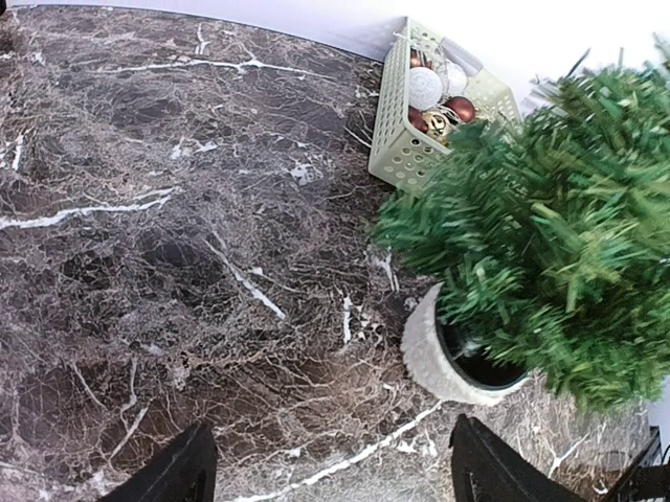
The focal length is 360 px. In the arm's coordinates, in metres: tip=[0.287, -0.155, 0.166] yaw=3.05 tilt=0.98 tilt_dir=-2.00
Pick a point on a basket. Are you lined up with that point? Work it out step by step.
Basket: at (403, 152)
Spot straight below the gripper: (233, 430)
Error right in the image ≈ 0.126 m
Error up in the image ≈ 0.240 m
Image right, in the arm's axes = (cos(yaw), sin(yaw)) = (cos(3.05), sin(3.05)) = (-0.996, 0.091)
Image up, in the arm's axes = (-sin(yaw), cos(yaw)) = (-0.091, -0.996)
Move = error right * image right + error up * image up = 0.126 * (-0.996, 0.091) + 0.240 * (-0.091, -0.996) = (-0.147, -0.228) m
Target = tip + move = (0.287, -0.155) + (-0.147, -0.228) = (0.140, -0.383) m
Length of the move = sqrt((-0.147)^2 + (-0.228)^2) = 0.271 m
Lined up (within 0.02 m)? 0.271 >= 0.02, so no
